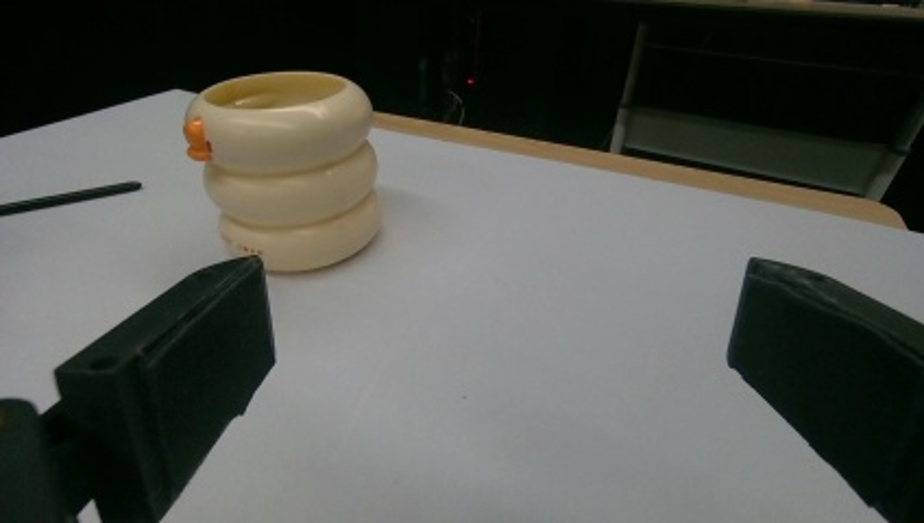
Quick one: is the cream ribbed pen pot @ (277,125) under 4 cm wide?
no

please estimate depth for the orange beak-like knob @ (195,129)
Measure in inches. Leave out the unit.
9.3

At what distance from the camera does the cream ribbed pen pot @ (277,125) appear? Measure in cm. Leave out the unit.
23.2

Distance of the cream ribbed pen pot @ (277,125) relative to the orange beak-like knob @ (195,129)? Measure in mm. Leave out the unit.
43

